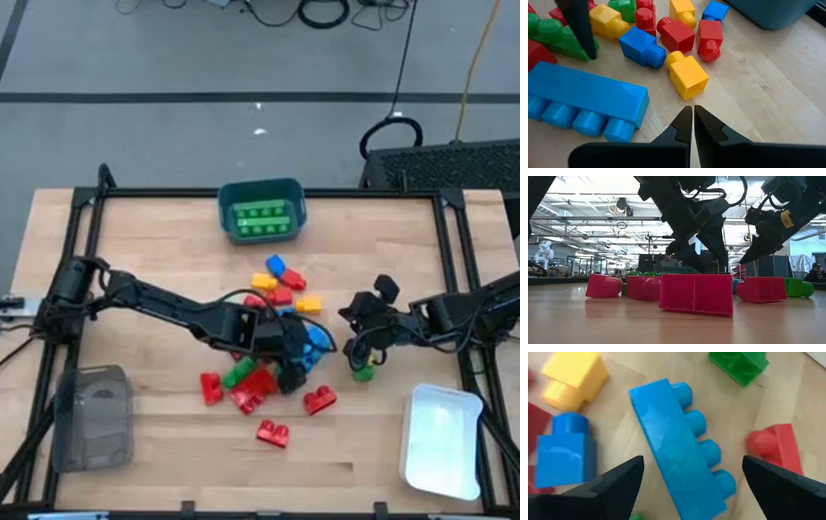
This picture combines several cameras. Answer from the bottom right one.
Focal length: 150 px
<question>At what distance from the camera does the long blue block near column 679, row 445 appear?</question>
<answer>5.0 inches</answer>
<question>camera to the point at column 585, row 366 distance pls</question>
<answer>5.0 inches</answer>
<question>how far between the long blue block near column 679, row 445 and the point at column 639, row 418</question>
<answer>1.6 inches</answer>
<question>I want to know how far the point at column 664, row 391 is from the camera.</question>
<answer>5.3 inches</answer>
